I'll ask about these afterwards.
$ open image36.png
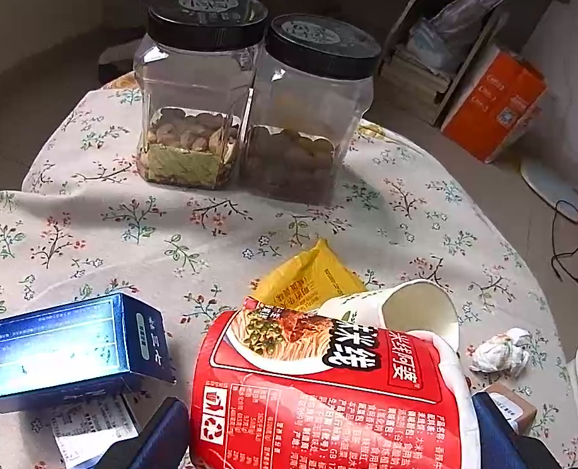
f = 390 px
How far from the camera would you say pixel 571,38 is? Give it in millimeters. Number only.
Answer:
895
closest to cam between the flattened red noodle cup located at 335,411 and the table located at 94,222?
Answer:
flattened red noodle cup
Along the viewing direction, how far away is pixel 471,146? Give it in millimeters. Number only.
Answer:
1062
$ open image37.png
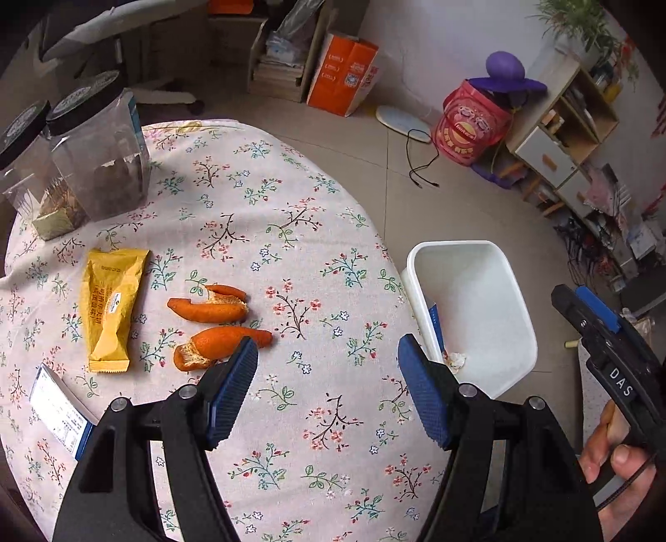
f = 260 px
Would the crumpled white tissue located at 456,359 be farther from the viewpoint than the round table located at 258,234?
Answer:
Yes.
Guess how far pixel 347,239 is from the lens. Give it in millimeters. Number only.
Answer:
287
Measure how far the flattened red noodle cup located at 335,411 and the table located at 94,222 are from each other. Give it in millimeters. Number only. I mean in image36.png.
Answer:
288
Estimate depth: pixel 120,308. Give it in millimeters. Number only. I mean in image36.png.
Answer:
214
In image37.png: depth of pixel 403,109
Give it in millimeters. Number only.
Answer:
1036
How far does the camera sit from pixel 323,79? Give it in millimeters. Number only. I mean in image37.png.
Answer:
751
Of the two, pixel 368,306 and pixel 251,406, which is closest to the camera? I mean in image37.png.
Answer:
pixel 251,406
